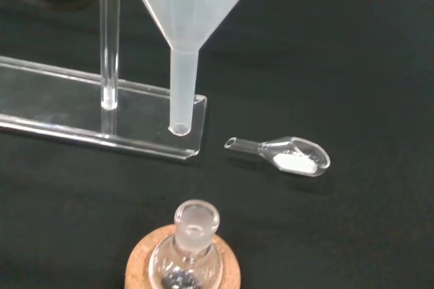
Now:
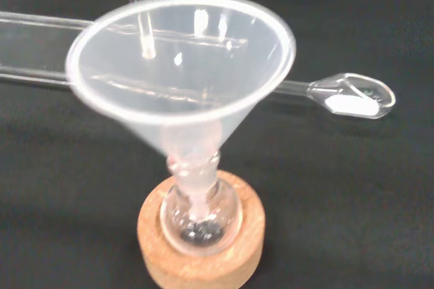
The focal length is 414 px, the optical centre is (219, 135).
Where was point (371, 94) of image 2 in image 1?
[310, 155]
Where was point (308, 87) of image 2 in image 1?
[260, 146]
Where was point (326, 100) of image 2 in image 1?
[274, 158]
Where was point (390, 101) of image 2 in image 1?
[325, 163]
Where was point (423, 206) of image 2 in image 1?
[356, 255]
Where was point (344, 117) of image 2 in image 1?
[289, 173]
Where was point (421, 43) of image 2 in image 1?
[343, 109]
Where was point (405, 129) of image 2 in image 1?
[336, 187]
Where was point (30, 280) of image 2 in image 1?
out of view
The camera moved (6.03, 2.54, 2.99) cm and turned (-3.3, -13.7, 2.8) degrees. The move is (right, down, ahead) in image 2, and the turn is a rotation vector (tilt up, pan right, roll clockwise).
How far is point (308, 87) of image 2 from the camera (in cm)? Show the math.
Same point in image 1: (260, 146)
Lens distortion: small
Corrected for the turn = (260, 146) rotated by (3.3, 13.7, -2.8) degrees = (364, 117)
Shift in x = 364 - 308 = 56 px
Pixels from centre = 364 - 219 = 145 px
Depth = (focal length × move right - pixels from centre × move ahead) / shift = (414 × 6.03 - 145 × 2.99) / 56 = (2496.42 - 433.55) / 56 = 2062.87 / 56 = 36.8 cm
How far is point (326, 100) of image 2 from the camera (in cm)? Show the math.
Same point in image 1: (274, 158)
Lens distortion: small
Corrected for the turn = (274, 158) rotated by (3.3, 13.7, -2.8) degrees = (381, 129)
Shift in x = 381 - 326 = 55 px
Pixels from centre = 381 - 219 = 162 px
Depth = (focal length × move right - pixels from centre × move ahead) / shift = (414 × 6.03 - 162 × 2.99) / 55 = (2496.42 - 484.38) / 55 = 2012.04 / 55 = 36.6 cm
